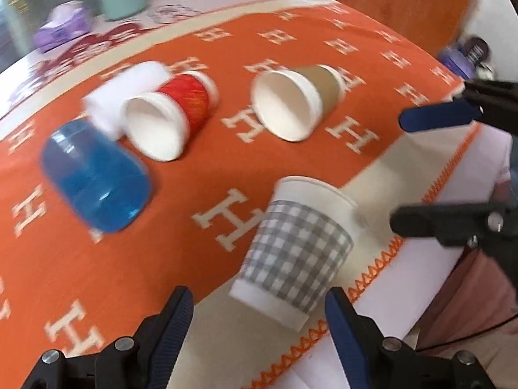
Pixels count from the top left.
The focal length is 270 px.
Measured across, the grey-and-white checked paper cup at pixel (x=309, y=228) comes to 0.059 m.
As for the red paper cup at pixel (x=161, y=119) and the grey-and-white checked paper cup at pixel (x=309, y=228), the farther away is the red paper cup.
